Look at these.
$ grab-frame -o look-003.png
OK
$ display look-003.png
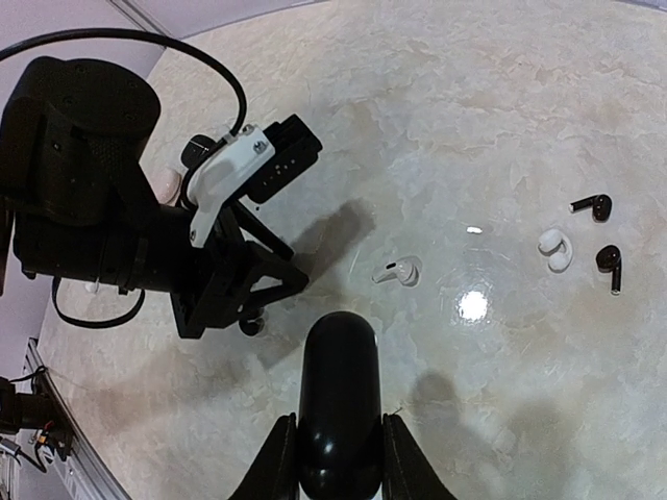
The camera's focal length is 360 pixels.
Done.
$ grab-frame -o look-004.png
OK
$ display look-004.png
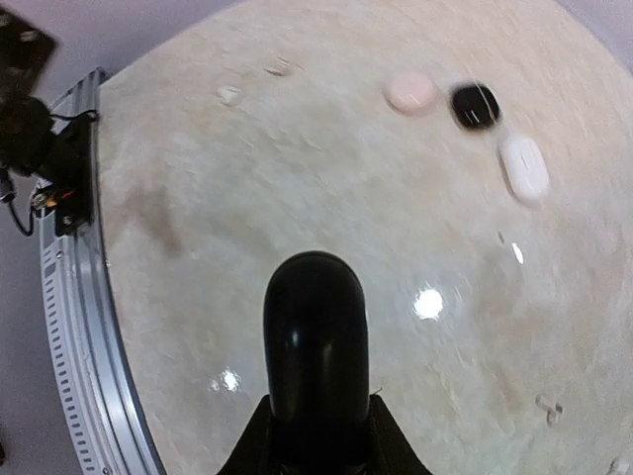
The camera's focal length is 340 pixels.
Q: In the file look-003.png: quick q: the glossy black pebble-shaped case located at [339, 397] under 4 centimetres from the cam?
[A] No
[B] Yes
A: A
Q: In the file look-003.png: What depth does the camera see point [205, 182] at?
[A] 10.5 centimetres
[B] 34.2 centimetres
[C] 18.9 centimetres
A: C
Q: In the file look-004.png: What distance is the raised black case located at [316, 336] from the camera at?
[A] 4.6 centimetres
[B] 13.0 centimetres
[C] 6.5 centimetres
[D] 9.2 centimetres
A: C
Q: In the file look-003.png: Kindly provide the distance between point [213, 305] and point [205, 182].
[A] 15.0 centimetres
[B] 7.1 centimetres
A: B
